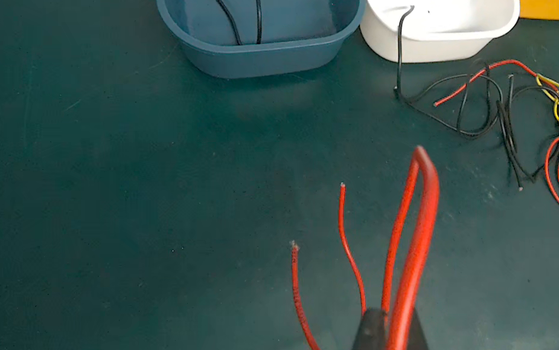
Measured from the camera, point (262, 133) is 36 cm away.
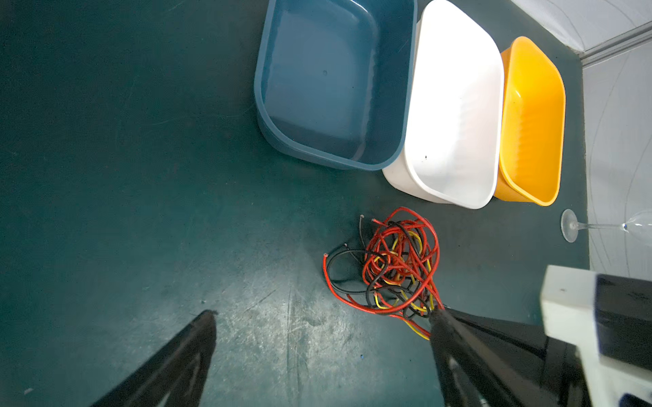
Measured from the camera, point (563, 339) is 13 cm away.
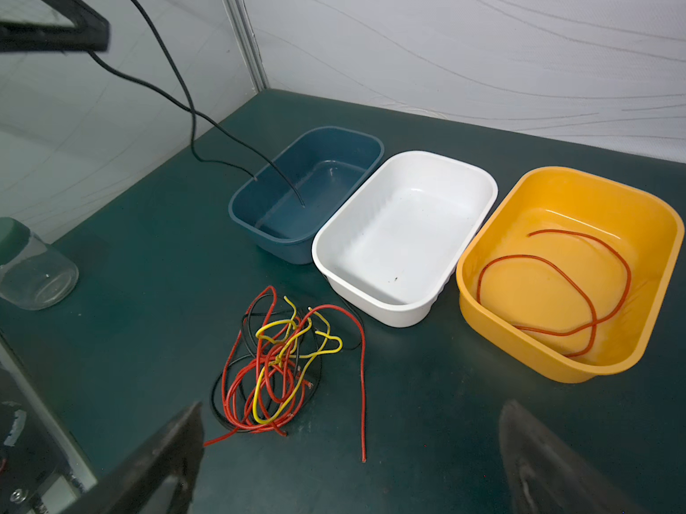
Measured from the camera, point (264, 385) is 34 cm away.
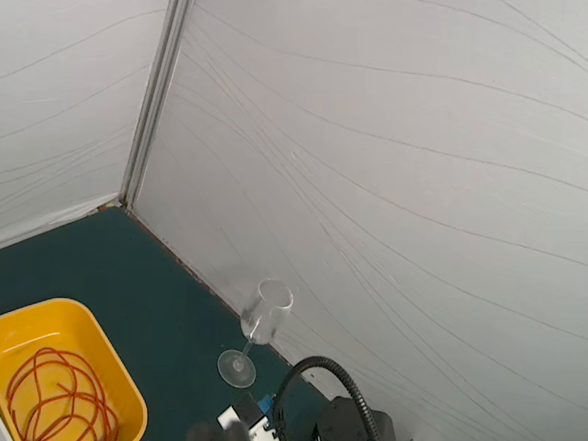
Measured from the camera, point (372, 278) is 83 cm away.
